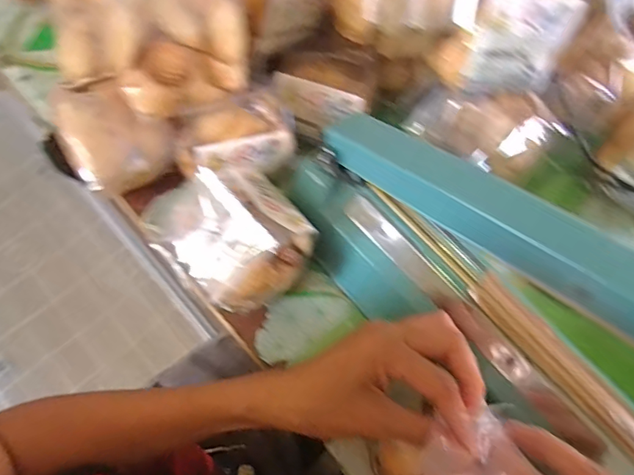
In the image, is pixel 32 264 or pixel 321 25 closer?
pixel 321 25

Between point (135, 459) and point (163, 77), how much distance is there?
25.8cm

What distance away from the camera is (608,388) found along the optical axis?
31.5 centimetres

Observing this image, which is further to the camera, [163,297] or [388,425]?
[163,297]

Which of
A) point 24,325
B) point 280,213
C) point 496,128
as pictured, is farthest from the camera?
point 24,325

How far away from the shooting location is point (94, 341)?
0.981m

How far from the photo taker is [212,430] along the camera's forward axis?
0.304 m

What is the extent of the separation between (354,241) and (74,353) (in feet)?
2.710

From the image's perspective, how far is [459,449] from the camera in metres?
0.273

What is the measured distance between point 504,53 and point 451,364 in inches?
9.06

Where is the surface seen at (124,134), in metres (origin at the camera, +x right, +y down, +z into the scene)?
(-0.141, -0.074, 0.355)

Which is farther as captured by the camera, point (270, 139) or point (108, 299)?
point (108, 299)

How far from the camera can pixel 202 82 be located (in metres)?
0.347

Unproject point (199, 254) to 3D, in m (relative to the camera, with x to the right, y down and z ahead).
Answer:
(-0.083, 0.013, 0.338)

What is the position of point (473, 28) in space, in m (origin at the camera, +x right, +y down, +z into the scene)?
(0.107, -0.143, 0.356)

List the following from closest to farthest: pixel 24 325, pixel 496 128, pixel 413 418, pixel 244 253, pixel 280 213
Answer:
pixel 413 418
pixel 244 253
pixel 280 213
pixel 496 128
pixel 24 325

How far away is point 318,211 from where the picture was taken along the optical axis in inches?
14.86

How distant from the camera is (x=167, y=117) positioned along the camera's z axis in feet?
1.175

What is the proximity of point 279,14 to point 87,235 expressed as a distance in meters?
0.842

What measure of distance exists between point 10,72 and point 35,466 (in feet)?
1.270

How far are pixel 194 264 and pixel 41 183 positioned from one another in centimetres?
98.4

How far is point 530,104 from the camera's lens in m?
0.416

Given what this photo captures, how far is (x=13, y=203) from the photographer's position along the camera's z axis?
1092mm
